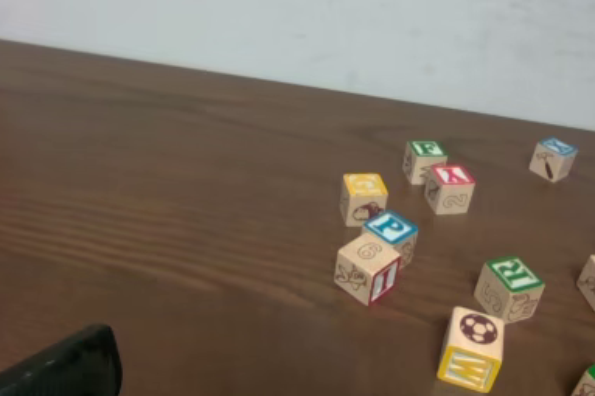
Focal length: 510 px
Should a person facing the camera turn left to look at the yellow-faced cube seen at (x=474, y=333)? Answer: yes
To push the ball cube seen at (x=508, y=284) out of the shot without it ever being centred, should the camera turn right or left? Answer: left
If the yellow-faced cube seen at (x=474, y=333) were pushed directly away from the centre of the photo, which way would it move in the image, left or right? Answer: right
